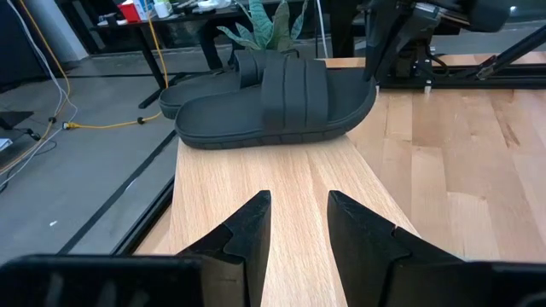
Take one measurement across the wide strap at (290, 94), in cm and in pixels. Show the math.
Actual size ≈ 7.1 cm
Opposite edges: (261, 94), (328, 94)
Size in pixels = 328 - 261 = 67 px
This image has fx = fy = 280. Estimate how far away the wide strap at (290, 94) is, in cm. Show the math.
Distance = focal length × actual size / size in pixels = 280 × 7.1 / 67 = 29.7 cm
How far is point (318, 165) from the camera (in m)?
0.284
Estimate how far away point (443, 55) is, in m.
0.711
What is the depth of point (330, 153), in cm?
29.3
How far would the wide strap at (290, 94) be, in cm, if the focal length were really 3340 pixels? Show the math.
Distance = focal length × actual size / size in pixels = 3340 × 7.1 / 67 = 353.9 cm
